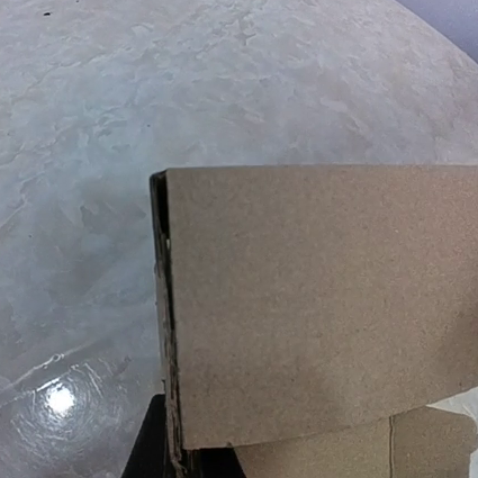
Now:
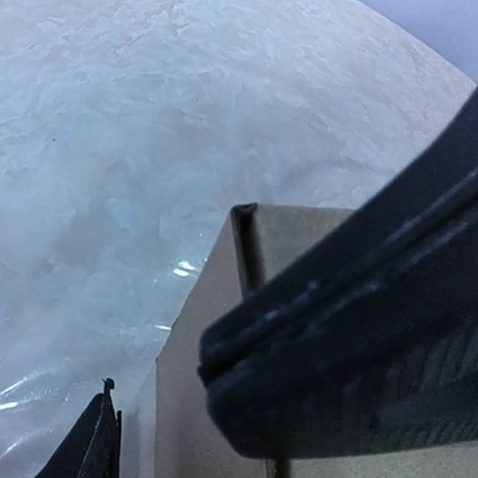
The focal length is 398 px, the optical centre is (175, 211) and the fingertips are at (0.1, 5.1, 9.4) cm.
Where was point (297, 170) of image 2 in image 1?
[328, 161]
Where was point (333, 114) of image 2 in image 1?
[366, 118]
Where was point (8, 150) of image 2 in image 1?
[114, 130]
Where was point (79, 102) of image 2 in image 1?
[167, 98]
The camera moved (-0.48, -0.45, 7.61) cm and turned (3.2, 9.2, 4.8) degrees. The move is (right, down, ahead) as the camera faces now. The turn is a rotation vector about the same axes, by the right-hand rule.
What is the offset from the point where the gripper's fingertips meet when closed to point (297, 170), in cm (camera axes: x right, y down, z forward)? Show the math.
Same point in image 1: (328, 161)
Lens distortion: too large to triangulate
Estimated depth ≈ 21.7 cm
Right of the camera ≈ 6.9 cm
Down from the camera ≈ -2.3 cm
From the fingertips = (right, down, depth) - fingertips = (6.9, -2.3, 21.7) - (0.1, 5.1, 9.4) = (6.8, -7.4, 12.3) cm
If I closed now, would that point be between the fingertips? no
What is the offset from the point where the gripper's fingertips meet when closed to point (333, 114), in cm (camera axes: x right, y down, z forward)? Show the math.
Same point in image 1: (366, 118)
Lens distortion: too large to triangulate
Estimated depth ≈ 25.9 cm
Right of the camera ≈ 11.1 cm
Down from the camera ≈ -6.8 cm
From the fingertips = (right, down, depth) - fingertips = (11.1, -6.8, 25.9) - (0.1, 5.1, 9.4) = (11.0, -11.9, 16.5) cm
If I closed now, would that point be between the fingertips? no
